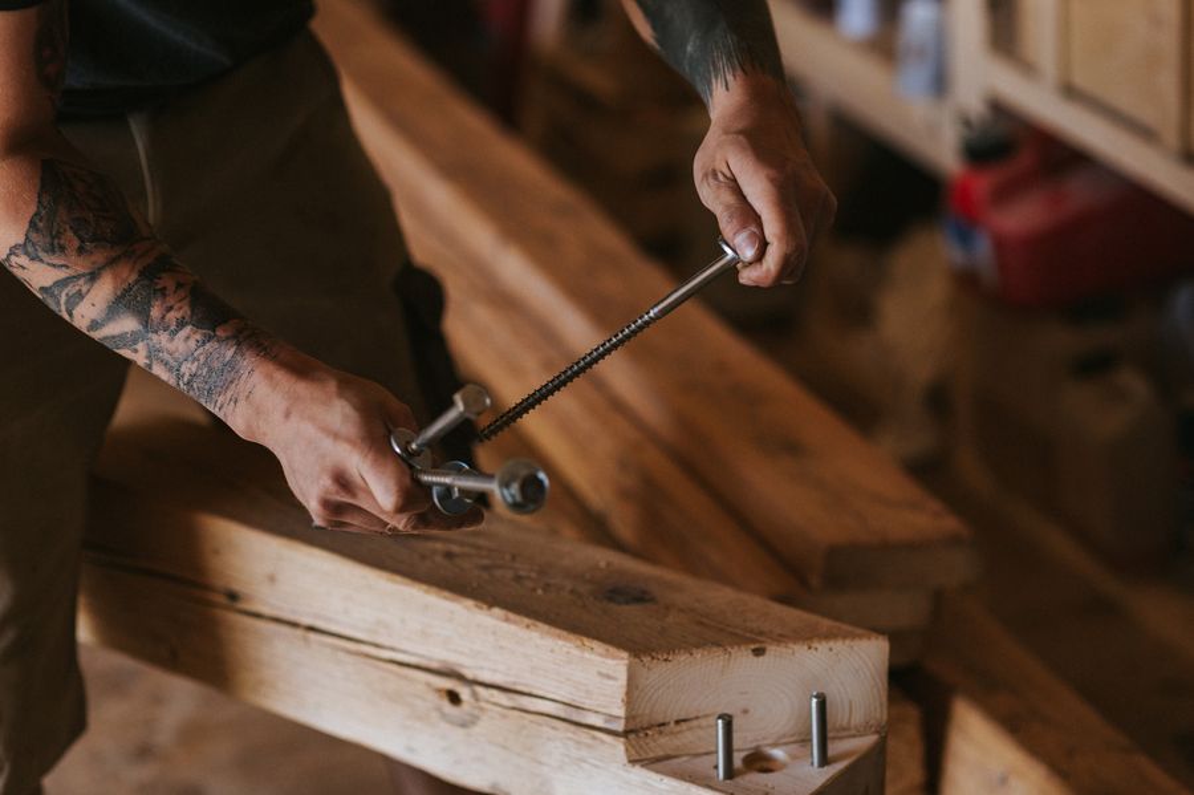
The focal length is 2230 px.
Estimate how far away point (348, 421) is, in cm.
114.2
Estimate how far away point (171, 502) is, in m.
1.441
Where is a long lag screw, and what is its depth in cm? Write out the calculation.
Position in the image: (613, 343)
Edge pixels: (480, 438), (735, 255)
Size in the image = sqrt((735 - 480)**2 + (438 - 255)**2) = 314 px
Physical size ~ 17.0 cm
Depth = focal length * physical size / size in the image = 2230 * 17.0 / 314 = 120.7 cm
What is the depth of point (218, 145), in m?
1.443
